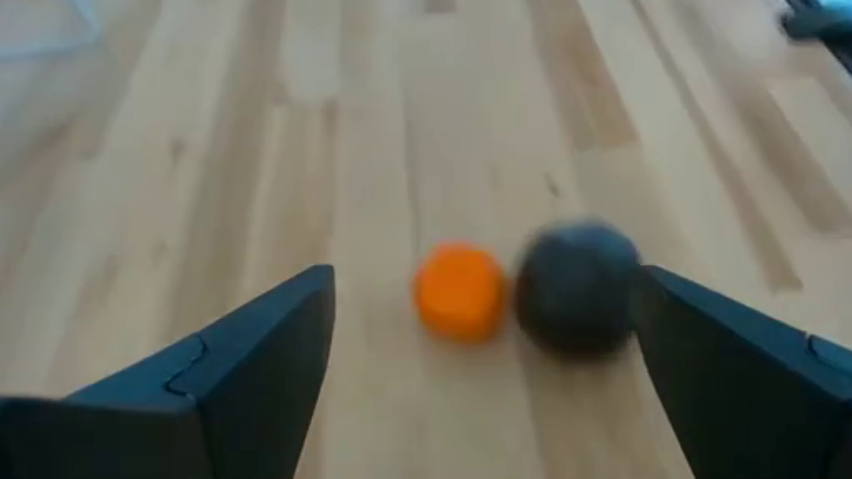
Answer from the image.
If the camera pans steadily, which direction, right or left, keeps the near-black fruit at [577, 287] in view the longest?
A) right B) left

A)

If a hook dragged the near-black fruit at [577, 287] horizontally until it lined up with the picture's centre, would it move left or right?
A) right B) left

B)

